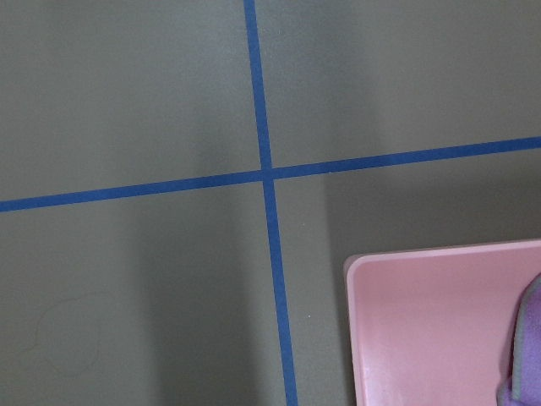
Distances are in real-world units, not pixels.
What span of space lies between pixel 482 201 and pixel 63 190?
0.377 m

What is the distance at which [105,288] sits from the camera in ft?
1.171

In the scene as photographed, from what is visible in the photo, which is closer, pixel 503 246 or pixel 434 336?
pixel 503 246

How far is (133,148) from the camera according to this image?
361mm

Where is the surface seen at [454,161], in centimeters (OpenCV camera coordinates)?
(16.0, -3.5, 34.1)

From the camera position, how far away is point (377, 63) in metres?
0.349

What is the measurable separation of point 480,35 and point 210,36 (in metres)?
0.241

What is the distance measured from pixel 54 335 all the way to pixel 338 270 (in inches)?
10.46

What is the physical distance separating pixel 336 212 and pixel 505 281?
15.3 centimetres

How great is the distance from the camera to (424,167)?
34.3 centimetres

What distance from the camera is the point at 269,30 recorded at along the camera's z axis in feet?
1.172

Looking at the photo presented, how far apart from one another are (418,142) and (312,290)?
0.525ft

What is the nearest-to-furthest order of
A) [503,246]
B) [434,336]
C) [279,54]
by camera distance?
[503,246] → [434,336] → [279,54]

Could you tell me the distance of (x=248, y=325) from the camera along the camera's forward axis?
34.7cm

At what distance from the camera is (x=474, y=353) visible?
0.331 meters

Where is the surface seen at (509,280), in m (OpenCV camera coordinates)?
(0.202, 0.067, 0.332)

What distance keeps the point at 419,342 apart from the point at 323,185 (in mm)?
157

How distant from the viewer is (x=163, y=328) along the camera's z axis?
35.2 centimetres

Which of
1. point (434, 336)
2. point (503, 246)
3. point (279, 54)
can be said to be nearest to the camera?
point (503, 246)

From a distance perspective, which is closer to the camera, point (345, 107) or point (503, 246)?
point (503, 246)

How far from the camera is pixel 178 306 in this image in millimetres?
352

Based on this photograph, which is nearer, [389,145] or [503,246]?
[503,246]

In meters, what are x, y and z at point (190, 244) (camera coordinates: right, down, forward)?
(-0.073, 0.039, 0.354)
